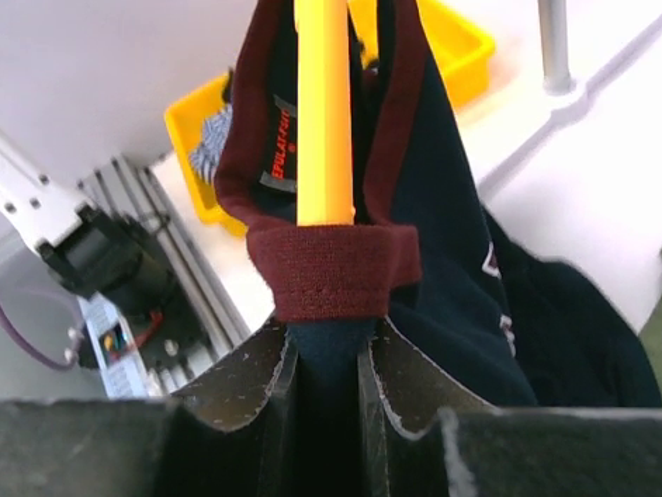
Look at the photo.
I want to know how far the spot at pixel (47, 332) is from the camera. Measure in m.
0.671 meters.
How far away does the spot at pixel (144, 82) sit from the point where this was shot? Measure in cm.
78.9 centimeters.
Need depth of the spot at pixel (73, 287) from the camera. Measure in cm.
51.2 centimeters.
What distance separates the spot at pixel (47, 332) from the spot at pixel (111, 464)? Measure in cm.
72.2 centimeters.
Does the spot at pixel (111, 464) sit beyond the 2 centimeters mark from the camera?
Yes.
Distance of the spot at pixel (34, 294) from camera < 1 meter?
Yes.
